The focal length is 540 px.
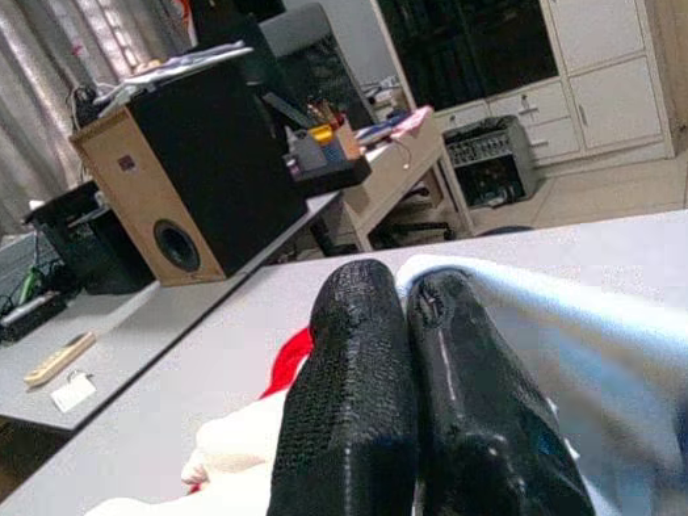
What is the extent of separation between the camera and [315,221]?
1.12m

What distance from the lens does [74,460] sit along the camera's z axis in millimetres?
630

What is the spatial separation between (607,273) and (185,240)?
2.246 feet

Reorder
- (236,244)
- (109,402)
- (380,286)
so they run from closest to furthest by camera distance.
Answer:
(380,286) → (109,402) → (236,244)

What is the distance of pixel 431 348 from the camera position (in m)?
0.07

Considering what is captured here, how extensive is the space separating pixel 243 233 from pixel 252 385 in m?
0.41

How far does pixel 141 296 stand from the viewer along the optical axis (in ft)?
3.50

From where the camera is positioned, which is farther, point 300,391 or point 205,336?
point 205,336

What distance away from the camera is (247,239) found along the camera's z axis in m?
0.97

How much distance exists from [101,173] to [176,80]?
0.23 m

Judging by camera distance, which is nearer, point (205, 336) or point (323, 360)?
point (323, 360)

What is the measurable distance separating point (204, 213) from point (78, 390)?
12.99 inches

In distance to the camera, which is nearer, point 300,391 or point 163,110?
point 300,391

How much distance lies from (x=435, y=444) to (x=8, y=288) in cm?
151.8

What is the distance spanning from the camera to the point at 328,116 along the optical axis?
1.25 m

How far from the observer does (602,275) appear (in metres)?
0.51

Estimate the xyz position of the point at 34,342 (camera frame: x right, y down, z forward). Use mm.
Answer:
(-643, 174, 1117)

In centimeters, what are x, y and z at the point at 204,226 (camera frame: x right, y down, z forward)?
(-23.5, -5.3, 89.9)

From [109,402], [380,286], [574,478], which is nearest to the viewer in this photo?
[574,478]

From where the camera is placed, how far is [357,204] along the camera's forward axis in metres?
1.20

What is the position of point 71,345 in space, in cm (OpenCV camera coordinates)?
(-46.9, 15.1, 92.5)

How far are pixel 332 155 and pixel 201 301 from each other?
50.2cm

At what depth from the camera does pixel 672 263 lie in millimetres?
480
